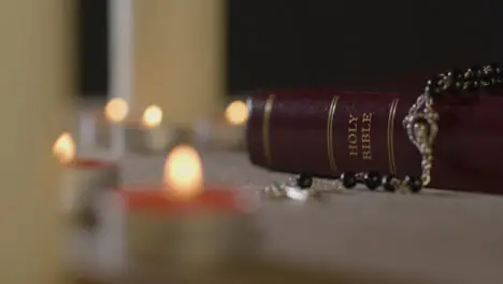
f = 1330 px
The true width of the wax candle at (x=175, y=223) is 39 mm.
